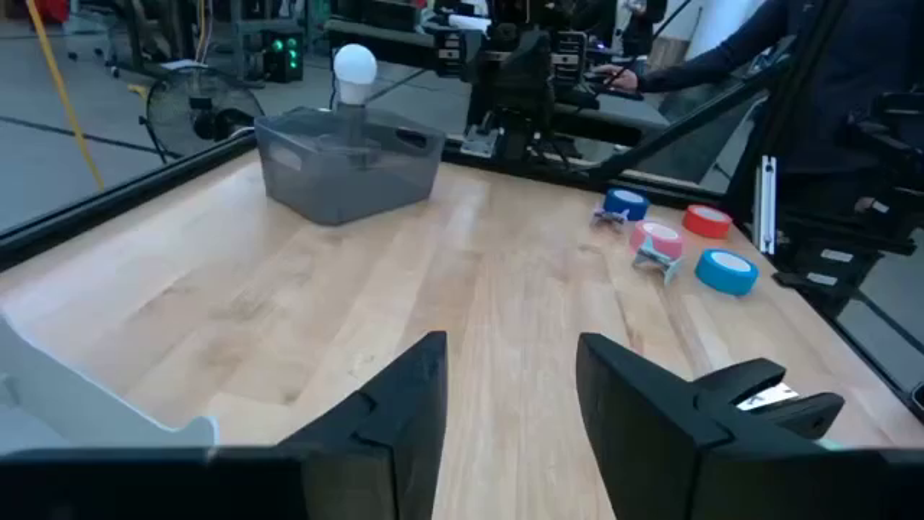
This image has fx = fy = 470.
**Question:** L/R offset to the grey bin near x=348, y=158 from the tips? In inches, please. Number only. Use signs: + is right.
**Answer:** -5.1

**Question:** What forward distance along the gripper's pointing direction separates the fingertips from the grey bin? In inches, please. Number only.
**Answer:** 15.0

